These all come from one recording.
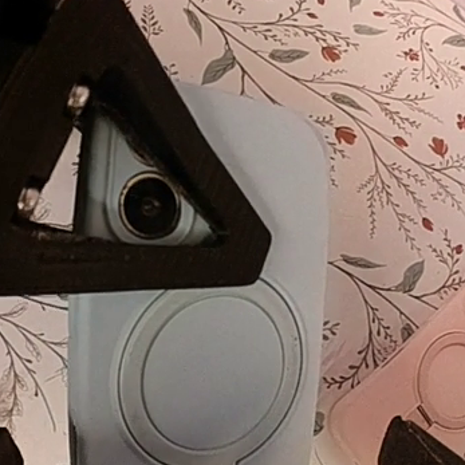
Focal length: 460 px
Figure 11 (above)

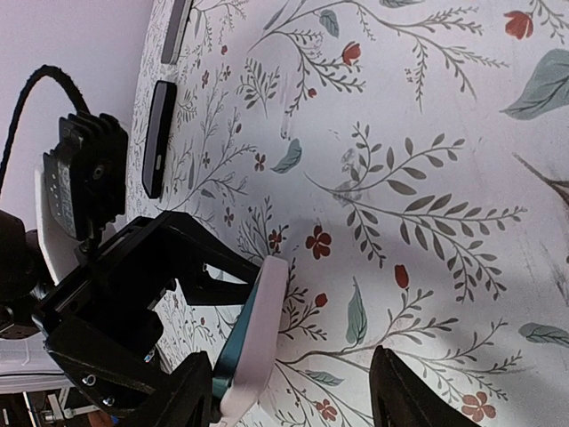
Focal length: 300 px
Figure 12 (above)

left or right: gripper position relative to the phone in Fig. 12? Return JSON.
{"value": "right"}

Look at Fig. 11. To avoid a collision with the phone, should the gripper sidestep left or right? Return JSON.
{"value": "left"}

